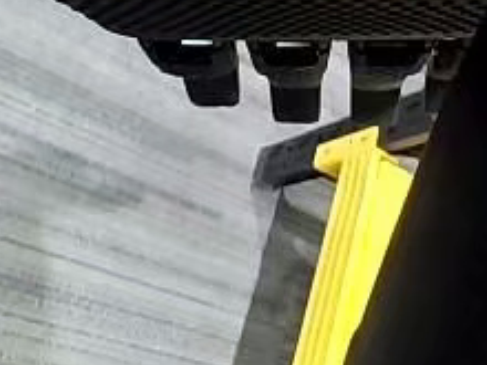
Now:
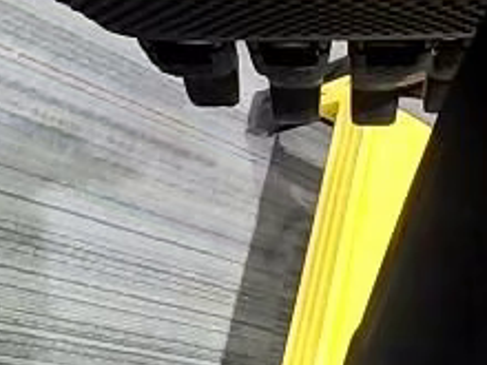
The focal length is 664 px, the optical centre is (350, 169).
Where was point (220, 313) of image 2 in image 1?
[220, 364]
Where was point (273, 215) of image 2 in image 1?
[276, 267]
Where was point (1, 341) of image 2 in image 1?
out of view
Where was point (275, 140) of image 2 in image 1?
[280, 194]
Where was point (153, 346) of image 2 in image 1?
out of view
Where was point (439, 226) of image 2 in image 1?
on the gripper
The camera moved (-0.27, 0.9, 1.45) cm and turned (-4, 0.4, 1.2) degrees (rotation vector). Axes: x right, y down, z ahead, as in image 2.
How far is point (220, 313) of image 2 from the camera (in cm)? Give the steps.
Same point in image 1: (220, 364)
Lens distortion: small
Corrected for the turn = (220, 364) rotated by (4, -0.4, -1.2) degrees = (221, 317)
Shift in y = 317 - 313 = 4 px, too small to triangulate
Depth by eye: about 64.6 cm
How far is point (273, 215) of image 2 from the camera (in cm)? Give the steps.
Same point in image 1: (276, 267)
Lens distortion: small
Corrected for the turn = (276, 267) rotated by (4, -0.4, -1.2) degrees = (273, 222)
Shift in y = 222 - 215 = 7 px, too small to triangulate
Depth by eye: about 69.0 cm
